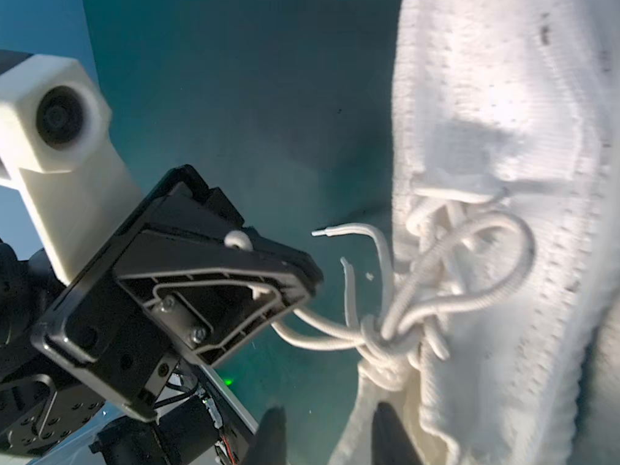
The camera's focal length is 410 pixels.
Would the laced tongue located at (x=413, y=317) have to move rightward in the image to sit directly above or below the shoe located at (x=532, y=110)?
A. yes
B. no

A

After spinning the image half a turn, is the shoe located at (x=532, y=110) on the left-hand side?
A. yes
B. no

A

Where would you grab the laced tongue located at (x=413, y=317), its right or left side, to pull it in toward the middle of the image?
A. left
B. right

A

